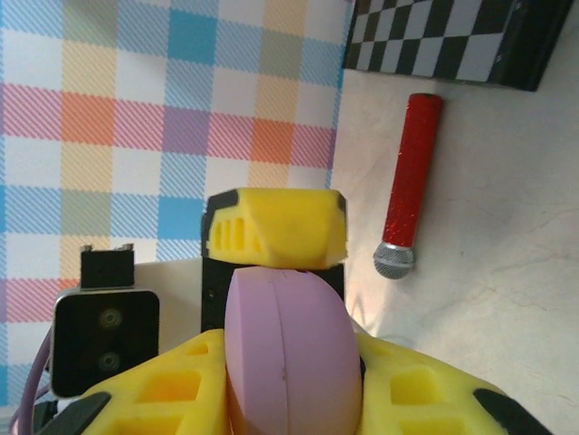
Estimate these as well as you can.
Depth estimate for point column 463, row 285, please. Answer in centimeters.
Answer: That's 38.1 cm.
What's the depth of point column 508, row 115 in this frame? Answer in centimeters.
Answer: 33.9 cm from the camera.
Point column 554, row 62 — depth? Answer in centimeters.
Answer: Its depth is about 30.0 cm.
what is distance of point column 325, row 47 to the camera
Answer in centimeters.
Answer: 74.5 cm or so.
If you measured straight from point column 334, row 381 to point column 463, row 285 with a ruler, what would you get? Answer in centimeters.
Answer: 36.7 cm
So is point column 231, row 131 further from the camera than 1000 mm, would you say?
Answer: No.
